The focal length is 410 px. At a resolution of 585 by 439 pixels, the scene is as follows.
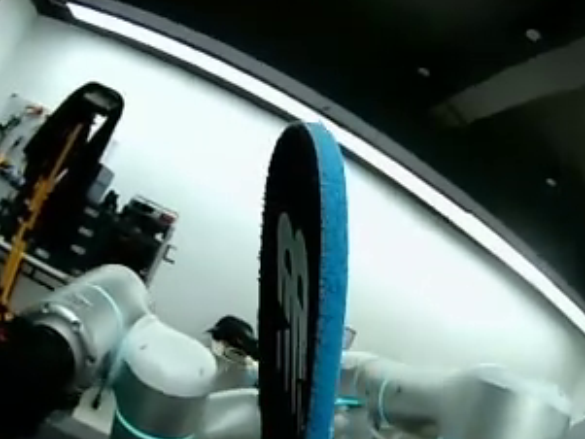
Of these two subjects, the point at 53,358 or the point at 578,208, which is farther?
the point at 578,208

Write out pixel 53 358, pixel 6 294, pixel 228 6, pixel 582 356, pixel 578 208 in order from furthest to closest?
1. pixel 582 356
2. pixel 578 208
3. pixel 228 6
4. pixel 6 294
5. pixel 53 358

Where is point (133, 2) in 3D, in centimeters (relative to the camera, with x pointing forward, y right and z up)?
(281.6, -125.5, 182.5)

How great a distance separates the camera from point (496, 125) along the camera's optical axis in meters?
3.12

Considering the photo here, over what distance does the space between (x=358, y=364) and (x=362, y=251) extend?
2850mm

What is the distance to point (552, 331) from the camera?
3.79 m

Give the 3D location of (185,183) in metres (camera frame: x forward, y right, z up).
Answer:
(3.103, -0.814, 0.301)

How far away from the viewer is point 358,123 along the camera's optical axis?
304.8cm

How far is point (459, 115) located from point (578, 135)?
93.6cm

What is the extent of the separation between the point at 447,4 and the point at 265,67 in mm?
1353

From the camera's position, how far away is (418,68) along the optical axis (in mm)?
3110

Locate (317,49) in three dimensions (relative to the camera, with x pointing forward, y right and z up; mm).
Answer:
(3066, 177, 1366)

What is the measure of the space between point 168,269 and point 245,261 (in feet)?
1.96

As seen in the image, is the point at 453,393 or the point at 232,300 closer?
the point at 453,393

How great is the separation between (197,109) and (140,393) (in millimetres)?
3105

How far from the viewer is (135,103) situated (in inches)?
121.85

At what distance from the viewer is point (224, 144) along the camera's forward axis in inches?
126.46

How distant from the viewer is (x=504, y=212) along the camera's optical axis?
3.32 metres

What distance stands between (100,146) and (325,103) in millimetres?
1601

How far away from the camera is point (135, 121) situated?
3.08 meters

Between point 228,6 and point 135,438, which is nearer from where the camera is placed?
point 135,438

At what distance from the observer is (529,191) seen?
3350 mm

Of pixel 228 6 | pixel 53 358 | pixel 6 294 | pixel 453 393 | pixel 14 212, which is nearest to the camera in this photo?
pixel 53 358
